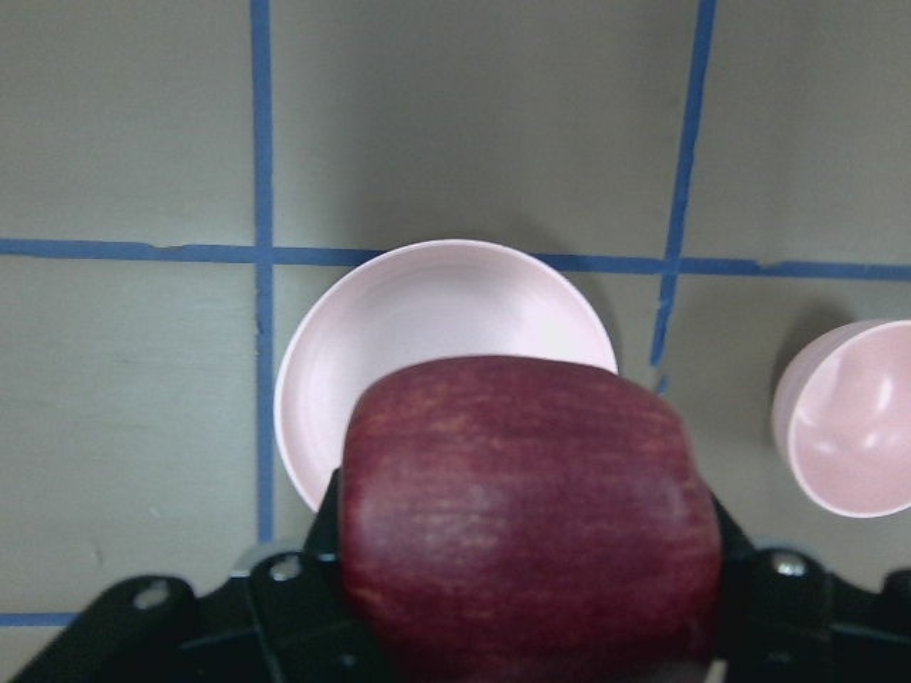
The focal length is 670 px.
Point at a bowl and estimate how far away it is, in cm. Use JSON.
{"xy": [434, 299], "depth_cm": 38.7}
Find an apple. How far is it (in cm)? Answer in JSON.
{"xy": [530, 537], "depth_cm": 11.4}
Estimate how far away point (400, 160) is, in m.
0.370
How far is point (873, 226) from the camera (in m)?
0.408
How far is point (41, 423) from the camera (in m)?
0.388
